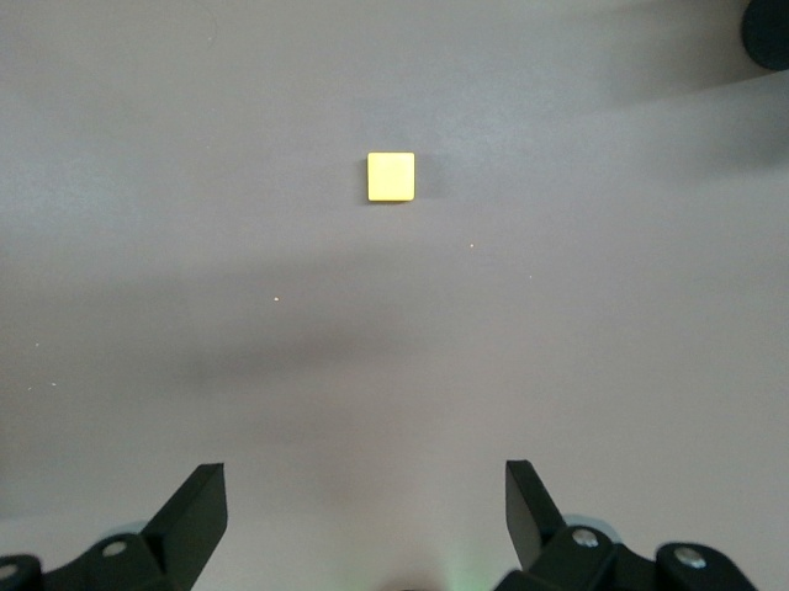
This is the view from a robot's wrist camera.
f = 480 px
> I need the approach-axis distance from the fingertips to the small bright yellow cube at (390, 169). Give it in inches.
Roughly 14.4 inches.
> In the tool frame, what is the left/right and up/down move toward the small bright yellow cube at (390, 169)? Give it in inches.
0.3 inches to the right / 6.1 inches up.
